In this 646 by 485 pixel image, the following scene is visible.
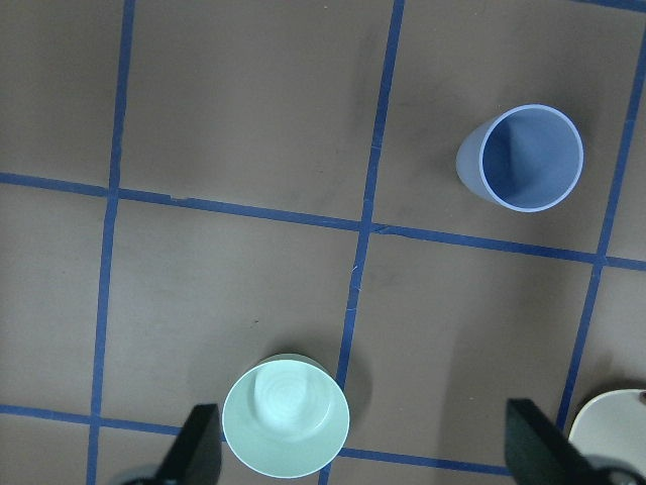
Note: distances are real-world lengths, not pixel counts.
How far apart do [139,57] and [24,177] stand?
0.155 m

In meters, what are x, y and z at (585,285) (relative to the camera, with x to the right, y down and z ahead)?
(0.256, 0.041, 0.458)

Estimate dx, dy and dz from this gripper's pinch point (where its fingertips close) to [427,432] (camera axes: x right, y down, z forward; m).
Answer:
(0.093, 0.135, 0.318)

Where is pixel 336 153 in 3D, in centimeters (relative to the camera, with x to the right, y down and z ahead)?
(1.2, -8.5, 43.6)

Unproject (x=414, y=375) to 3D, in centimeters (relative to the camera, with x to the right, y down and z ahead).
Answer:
(9.0, 13.1, 47.0)

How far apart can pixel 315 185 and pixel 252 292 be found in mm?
120

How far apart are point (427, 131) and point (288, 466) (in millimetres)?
340

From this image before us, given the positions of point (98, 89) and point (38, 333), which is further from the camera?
point (38, 333)

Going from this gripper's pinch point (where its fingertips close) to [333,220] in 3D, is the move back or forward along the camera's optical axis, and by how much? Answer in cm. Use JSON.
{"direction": "forward", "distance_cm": 28.5}

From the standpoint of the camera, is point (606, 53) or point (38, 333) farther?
point (38, 333)

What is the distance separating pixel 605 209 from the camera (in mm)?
448

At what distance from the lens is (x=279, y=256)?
45.0cm

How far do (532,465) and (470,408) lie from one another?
0.376 metres

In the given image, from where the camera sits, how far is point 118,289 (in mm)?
452

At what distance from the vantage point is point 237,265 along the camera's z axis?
1.478 feet

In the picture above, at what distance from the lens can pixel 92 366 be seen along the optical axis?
1.519 ft

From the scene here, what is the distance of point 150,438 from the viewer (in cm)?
47.5

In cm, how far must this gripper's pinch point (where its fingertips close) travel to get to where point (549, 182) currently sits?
28.8

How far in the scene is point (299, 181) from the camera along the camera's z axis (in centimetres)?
44.0

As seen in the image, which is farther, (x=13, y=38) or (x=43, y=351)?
(x=43, y=351)

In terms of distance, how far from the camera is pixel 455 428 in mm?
479

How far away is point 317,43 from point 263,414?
1.179 ft

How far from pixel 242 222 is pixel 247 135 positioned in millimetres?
81

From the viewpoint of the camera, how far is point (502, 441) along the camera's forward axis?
0.481 m

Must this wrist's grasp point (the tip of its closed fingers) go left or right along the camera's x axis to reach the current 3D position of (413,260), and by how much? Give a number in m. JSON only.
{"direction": "right", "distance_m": 0.074}
